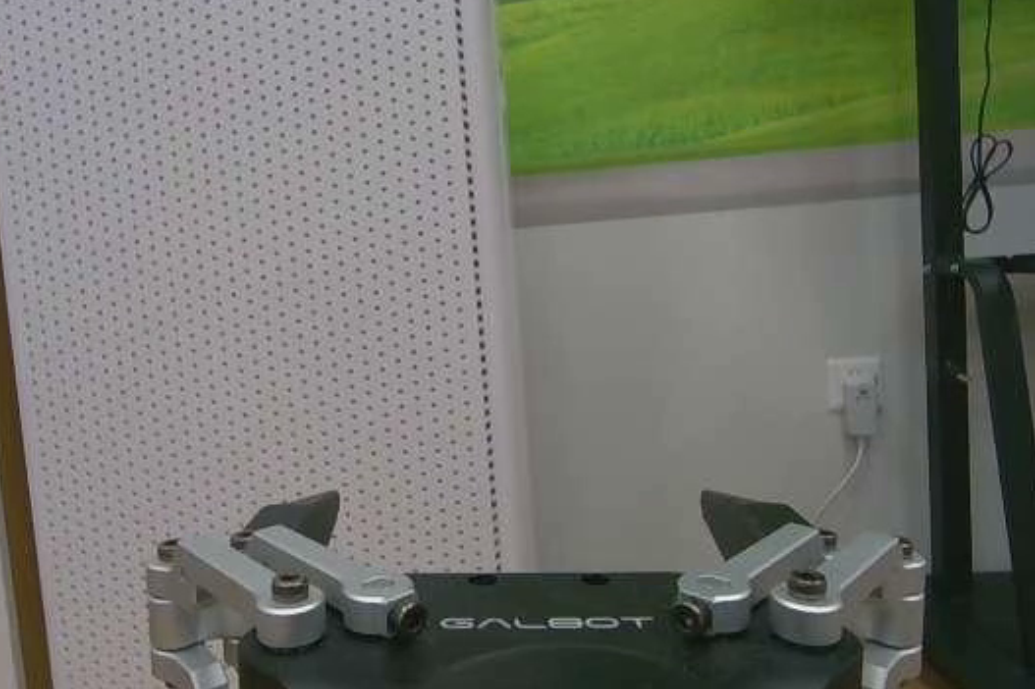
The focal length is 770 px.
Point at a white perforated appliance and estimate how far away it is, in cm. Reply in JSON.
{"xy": [246, 299], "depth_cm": 82.0}
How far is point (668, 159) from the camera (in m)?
1.268
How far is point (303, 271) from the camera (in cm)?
81.0
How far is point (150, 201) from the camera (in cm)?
82.5
